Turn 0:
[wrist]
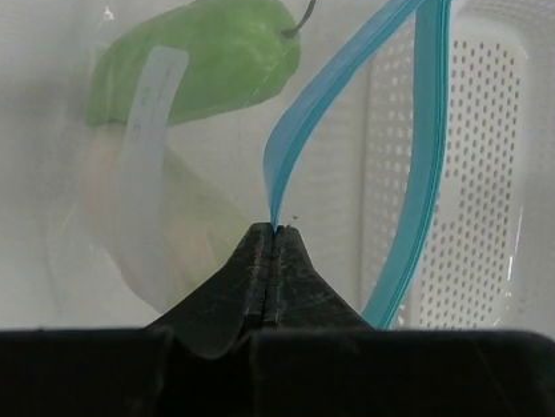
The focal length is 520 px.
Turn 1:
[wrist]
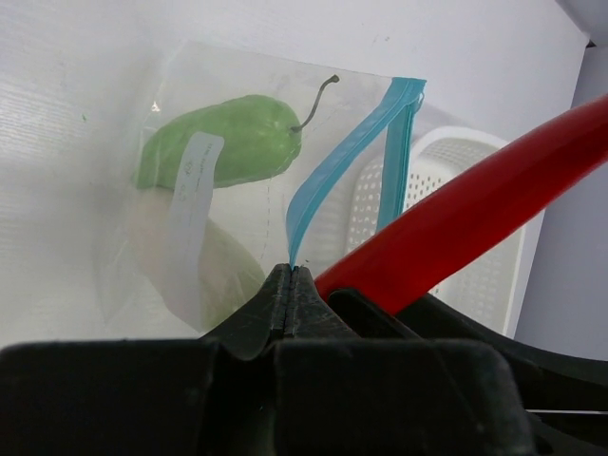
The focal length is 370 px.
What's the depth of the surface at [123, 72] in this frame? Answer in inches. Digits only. 10.4
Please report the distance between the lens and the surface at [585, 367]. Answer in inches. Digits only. 6.2
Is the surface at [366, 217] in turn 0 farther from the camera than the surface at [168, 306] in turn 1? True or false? true
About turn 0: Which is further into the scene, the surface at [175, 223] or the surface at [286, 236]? surface at [175, 223]
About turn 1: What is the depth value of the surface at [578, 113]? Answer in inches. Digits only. 4.2
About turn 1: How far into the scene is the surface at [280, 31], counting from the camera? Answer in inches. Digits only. 12.8
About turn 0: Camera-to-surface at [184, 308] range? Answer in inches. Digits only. 3.5
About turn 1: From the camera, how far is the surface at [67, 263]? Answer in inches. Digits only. 10.4
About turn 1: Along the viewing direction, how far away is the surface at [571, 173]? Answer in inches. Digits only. 4.1
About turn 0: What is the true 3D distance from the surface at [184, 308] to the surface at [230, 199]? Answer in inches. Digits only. 10.5
